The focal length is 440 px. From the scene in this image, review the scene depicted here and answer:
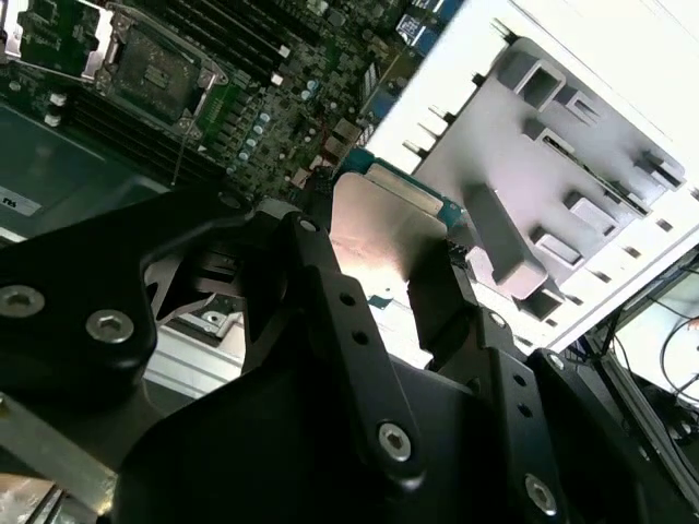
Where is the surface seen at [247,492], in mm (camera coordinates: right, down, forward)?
(-13, 30, 55)

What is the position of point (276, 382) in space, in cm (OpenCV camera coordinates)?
(-1.2, 2.1, 7.3)

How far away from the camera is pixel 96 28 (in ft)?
1.084

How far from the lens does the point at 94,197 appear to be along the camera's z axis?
13.55 inches

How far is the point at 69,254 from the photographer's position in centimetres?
7.2

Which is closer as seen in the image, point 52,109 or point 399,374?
point 399,374

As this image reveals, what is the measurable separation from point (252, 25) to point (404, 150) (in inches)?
6.62

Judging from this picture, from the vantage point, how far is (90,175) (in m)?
0.362

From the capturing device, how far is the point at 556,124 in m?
0.387

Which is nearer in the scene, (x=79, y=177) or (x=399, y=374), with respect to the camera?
(x=399, y=374)

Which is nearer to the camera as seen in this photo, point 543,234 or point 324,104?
point 324,104

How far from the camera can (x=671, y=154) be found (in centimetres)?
40.6

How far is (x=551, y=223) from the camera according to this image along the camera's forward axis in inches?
17.34

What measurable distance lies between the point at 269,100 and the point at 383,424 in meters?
0.350

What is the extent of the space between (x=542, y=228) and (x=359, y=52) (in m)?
0.251

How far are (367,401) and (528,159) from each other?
15.58 inches

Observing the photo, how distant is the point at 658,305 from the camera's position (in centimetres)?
137.9
